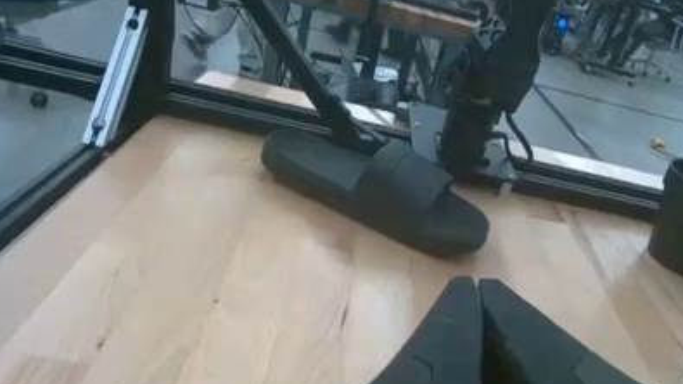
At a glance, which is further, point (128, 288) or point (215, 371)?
point (128, 288)

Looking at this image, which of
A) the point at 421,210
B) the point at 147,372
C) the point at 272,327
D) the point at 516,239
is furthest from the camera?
the point at 516,239

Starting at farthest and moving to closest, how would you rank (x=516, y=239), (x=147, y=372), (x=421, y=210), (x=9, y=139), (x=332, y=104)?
1. (x=9, y=139)
2. (x=332, y=104)
3. (x=516, y=239)
4. (x=421, y=210)
5. (x=147, y=372)

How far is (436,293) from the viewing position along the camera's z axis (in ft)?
1.461

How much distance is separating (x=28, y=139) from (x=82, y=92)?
1889mm

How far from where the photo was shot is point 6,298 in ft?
1.198

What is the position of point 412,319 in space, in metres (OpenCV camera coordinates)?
(0.054, 0.095, 0.411)

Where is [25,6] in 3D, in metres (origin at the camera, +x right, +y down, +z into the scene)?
(-1.239, -0.733, 2.418)

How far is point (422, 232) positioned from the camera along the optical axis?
48.8 centimetres

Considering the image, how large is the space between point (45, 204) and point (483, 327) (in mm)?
456

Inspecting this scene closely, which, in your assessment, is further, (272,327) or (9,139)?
(9,139)

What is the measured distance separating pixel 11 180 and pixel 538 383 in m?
2.259

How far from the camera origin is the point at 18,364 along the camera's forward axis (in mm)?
322

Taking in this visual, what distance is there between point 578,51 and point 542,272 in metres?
4.531

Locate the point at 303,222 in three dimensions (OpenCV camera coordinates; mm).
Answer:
(-32, 27, 507)

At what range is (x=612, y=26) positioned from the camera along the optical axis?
437.7cm

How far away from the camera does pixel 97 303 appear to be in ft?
1.226

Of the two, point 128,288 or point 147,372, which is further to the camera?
point 128,288

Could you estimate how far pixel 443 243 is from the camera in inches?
19.07

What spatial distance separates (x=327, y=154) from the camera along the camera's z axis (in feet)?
1.910

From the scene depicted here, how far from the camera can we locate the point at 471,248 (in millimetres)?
486

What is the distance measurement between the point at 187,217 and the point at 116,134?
159 mm

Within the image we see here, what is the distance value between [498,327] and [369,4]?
1865 millimetres
